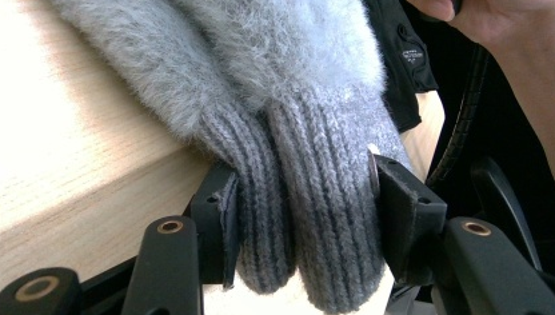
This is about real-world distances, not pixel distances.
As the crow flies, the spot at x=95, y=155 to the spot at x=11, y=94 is 2.6 centimetres.
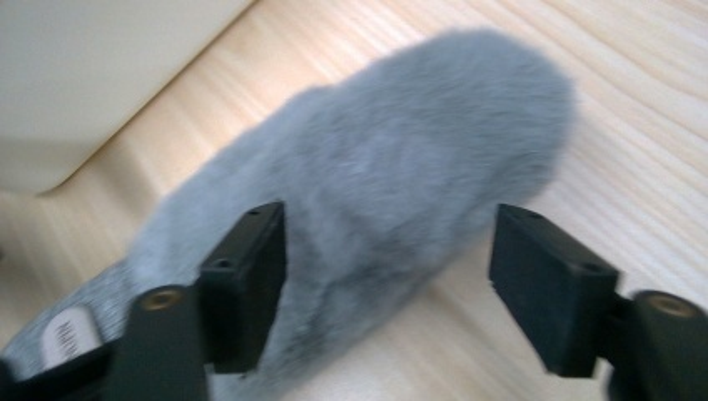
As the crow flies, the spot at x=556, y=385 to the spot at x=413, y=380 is 5.7 centimetres.
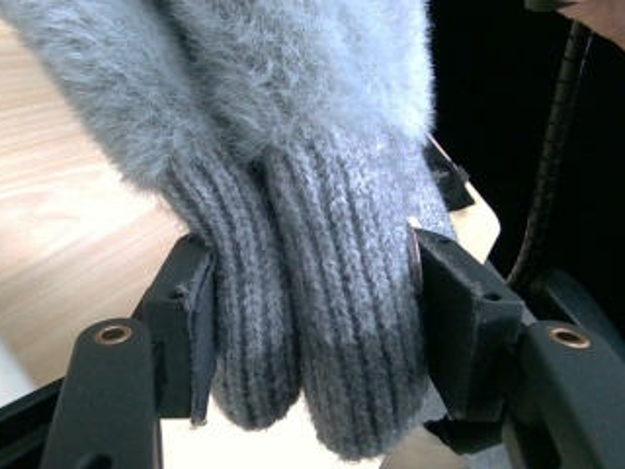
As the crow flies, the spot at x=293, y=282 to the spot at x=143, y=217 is 20.4 centimetres.
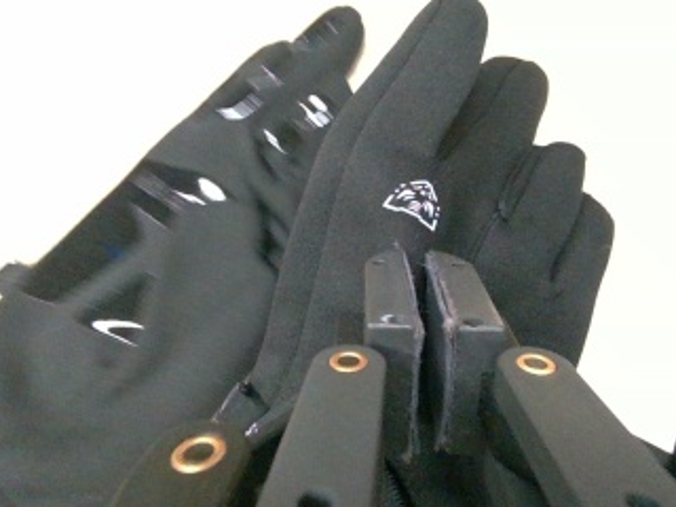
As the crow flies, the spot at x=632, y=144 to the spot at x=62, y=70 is 26.5 centimetres.
